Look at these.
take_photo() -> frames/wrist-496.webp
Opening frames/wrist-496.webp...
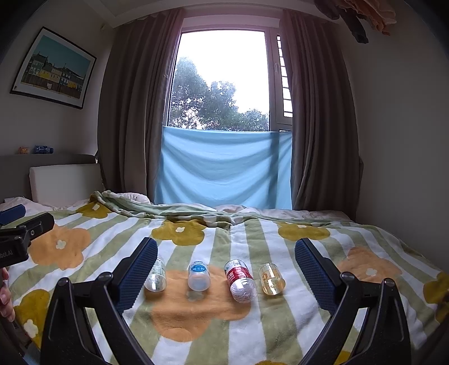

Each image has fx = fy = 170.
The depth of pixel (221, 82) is fifty inches.
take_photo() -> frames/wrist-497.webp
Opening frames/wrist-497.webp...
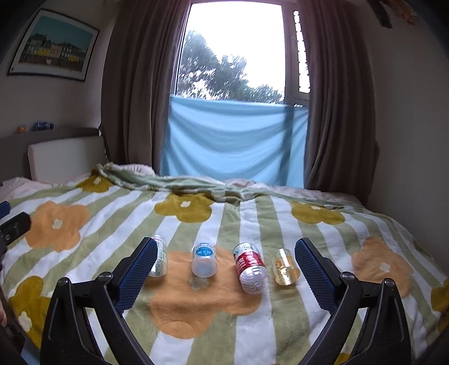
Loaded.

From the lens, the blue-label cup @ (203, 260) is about fourteen inches away.
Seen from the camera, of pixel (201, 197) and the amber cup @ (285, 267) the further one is pixel (201, 197).
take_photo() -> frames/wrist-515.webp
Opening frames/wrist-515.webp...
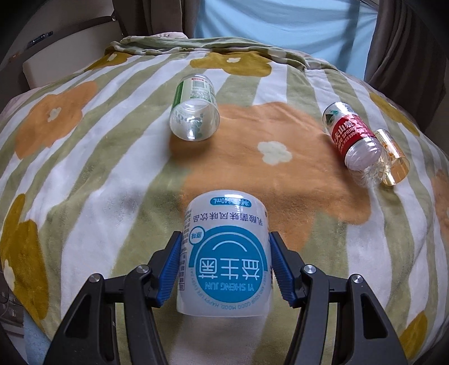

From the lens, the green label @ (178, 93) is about eight inches away.
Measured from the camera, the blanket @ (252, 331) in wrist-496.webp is ten inches away.
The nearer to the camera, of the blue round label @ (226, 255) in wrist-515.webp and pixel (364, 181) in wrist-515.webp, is the blue round label @ (226, 255) in wrist-515.webp.
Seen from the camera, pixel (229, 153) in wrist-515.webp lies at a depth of eight inches.
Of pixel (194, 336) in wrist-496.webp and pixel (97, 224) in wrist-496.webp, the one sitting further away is pixel (97, 224) in wrist-496.webp.
